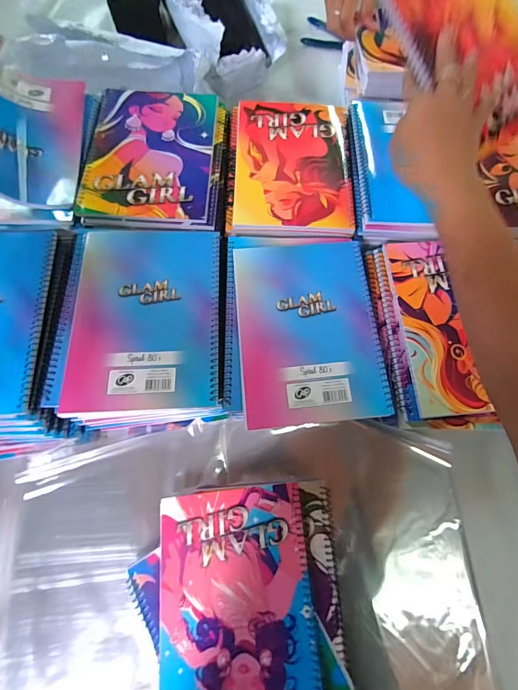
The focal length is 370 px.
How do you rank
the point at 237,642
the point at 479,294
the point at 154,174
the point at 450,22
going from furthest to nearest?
the point at 154,174, the point at 237,642, the point at 450,22, the point at 479,294

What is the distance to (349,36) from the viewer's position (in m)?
0.491

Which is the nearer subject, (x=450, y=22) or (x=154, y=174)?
(x=450, y=22)

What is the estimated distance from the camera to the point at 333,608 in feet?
1.307

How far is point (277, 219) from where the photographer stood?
0.415 meters

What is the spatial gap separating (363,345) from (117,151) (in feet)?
1.220

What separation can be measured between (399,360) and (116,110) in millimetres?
465

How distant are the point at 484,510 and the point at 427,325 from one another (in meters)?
0.222

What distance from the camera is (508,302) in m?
0.243

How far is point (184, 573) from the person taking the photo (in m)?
0.399

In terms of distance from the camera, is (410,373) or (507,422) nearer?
(507,422)

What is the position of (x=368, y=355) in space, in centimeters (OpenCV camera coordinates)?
(11.6, 0.8, 37.7)

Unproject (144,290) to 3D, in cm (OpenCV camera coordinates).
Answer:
(-12.1, -6.2, 39.7)

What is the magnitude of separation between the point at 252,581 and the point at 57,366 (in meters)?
0.288

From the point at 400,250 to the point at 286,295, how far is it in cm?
14.9

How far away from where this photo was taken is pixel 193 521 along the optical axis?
1.346ft

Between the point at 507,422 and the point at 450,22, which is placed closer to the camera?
the point at 507,422

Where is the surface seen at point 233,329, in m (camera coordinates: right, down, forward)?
(-0.026, -0.020, 0.392)

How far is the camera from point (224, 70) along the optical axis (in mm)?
533

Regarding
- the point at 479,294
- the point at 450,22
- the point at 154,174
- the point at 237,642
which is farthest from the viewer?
the point at 154,174

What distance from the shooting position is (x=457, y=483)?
0.441 meters

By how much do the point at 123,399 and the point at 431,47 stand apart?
44.1 cm

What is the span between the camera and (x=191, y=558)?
0.402 metres
